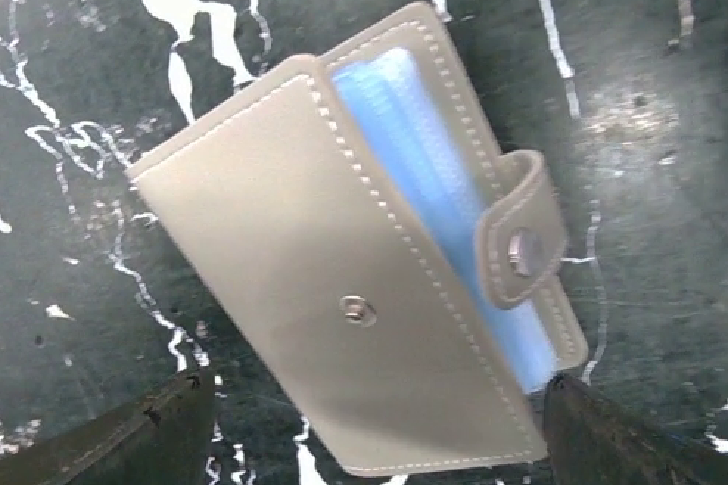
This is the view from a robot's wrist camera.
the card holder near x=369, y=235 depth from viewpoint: 0.131 meters
